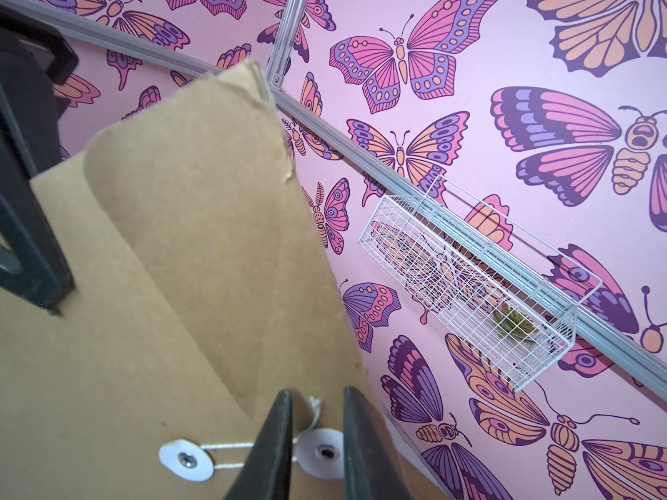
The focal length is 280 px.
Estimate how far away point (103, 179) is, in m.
0.076
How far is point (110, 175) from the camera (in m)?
0.075
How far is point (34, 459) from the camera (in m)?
0.141
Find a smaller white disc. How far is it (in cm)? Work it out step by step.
Location: (184, 457)
Edge pixels: (165, 444), (210, 476)
Apparent size = √((210 − 165)² + (476 − 444)²) = 55 px
True size ≈ 2.2 cm
Distance from the camera = focal length × true size ÷ apparent size = 280 × 2.2 ÷ 55 = 11.2 cm
